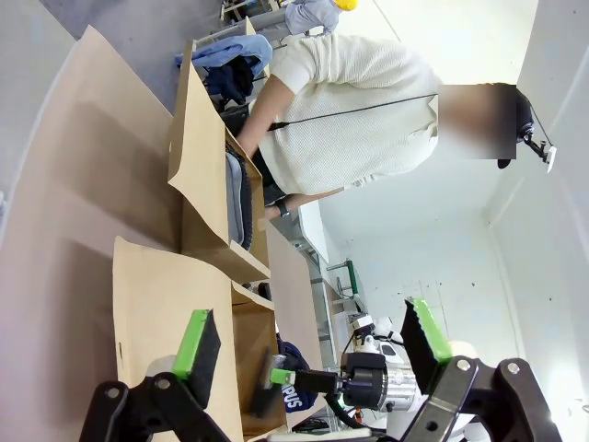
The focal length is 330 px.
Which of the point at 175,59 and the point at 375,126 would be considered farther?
the point at 175,59

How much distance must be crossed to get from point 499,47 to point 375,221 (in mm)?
2565

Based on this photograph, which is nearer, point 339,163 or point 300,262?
point 339,163

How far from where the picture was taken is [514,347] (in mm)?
3173

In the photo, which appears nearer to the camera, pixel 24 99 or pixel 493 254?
pixel 24 99

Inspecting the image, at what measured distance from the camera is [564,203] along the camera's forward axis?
2.46 m

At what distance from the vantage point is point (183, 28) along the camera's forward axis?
7.607 ft

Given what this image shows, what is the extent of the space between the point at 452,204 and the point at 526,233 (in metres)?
1.05

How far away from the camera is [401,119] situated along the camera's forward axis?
87.2 centimetres

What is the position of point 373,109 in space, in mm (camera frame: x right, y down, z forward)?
(218, -322, 868)

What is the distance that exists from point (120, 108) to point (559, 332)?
393.1cm

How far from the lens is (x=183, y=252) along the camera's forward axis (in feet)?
1.66

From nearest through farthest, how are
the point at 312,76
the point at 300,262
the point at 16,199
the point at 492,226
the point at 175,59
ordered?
the point at 16,199 < the point at 312,76 < the point at 300,262 < the point at 175,59 < the point at 492,226

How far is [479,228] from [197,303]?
4.44 meters

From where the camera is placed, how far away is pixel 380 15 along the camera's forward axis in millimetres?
2418

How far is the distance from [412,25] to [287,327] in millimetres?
2768

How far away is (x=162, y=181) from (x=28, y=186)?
0.25m

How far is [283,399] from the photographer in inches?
21.51

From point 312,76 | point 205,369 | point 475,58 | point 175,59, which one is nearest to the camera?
point 205,369

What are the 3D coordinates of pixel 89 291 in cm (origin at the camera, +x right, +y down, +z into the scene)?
(-22.1, 7.1, 30.9)

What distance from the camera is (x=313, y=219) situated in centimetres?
197.2

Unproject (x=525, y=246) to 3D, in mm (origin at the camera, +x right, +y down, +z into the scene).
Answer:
(2682, 237, 3234)

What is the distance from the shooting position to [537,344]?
2.95m
